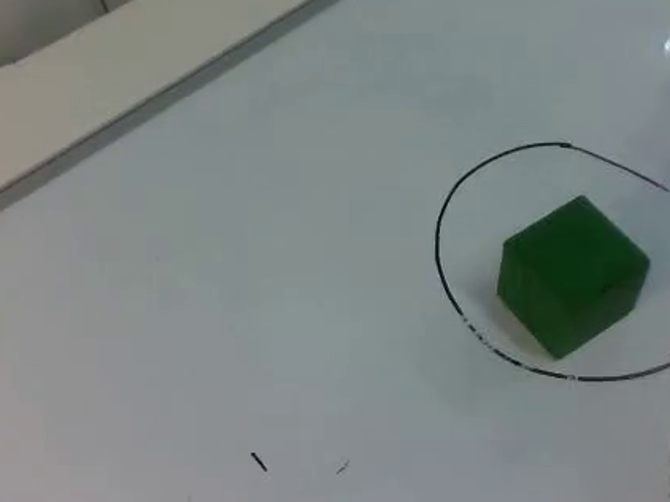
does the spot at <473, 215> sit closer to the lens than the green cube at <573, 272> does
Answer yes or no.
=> no
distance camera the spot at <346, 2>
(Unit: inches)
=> ~25.8 inches
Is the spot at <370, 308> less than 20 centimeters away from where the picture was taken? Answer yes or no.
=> no
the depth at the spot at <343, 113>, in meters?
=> ~0.595 meters
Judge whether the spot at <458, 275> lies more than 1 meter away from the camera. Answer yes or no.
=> no
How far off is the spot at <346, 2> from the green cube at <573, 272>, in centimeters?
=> ~28.7 centimeters
